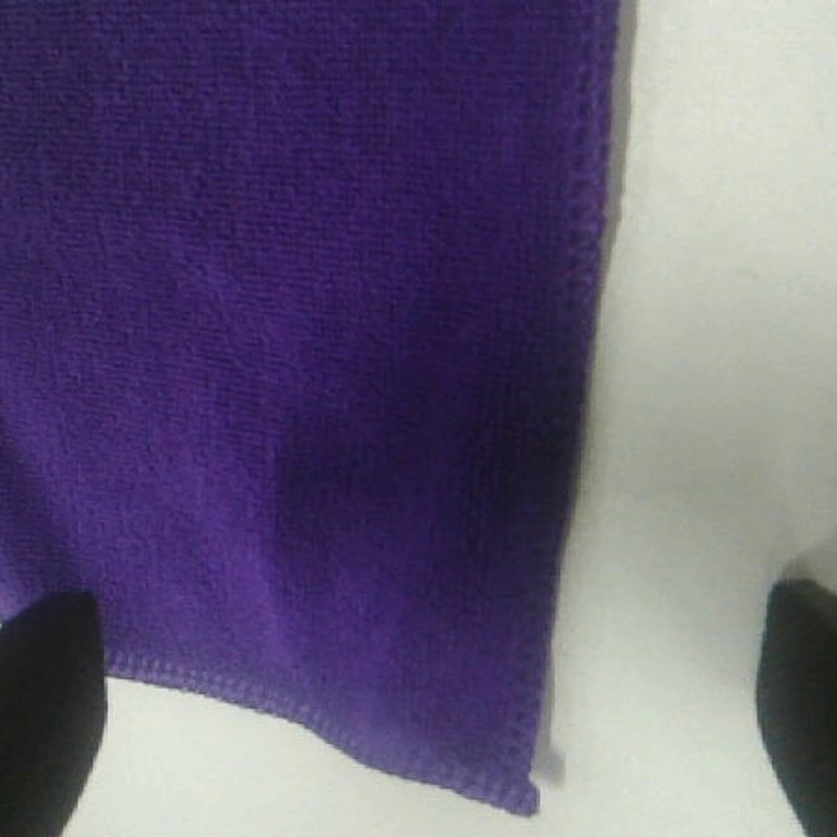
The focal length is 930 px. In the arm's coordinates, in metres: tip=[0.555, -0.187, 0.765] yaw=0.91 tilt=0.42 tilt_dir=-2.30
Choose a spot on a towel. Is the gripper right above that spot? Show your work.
Towel: at (218, 283)
Spot straight below the gripper: (490, 575)
Gap right in the picture ≈ -0.047 m
Gap up in the picture ≈ 0.039 m
Picture right, in the arm's axes = (cos(yaw), sin(yaw)) = (cos(0.91), sin(0.91)) = (0.614, 0.790)
Picture up, in the arm's axes = (-sin(yaw), cos(yaw)) = (-0.790, 0.614)
Move = gap right · picture right + gap up · picture up = -0.047 · (0.614, 0.790) + 0.039 · (-0.790, 0.614) = (-0.060, -0.013) m
Goal = tip + move = (0.555, -0.187) + (-0.060, -0.013) = (0.495, -0.200) m
Length of the move = √((-0.060)² + (-0.013)²) = 0.061 m
Lined up (within 0.02 m)? 0.061 ≥ 0.02, so no
